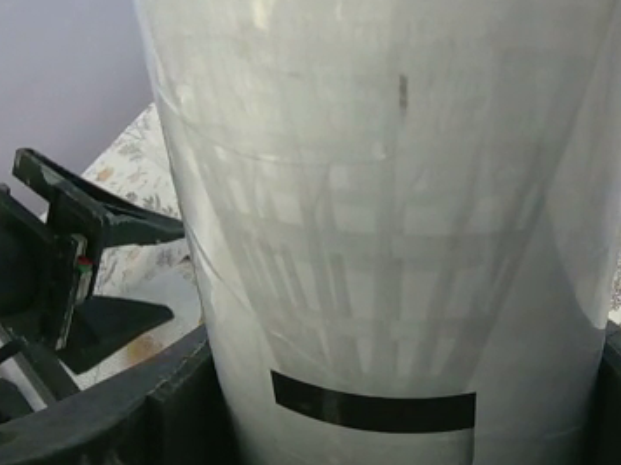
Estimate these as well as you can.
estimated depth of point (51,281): 43.4 centimetres.
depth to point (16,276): 42.4 centimetres.
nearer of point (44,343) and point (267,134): Point (267,134).
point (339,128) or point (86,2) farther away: Point (86,2).
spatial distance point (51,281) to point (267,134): 39.5 centimetres.
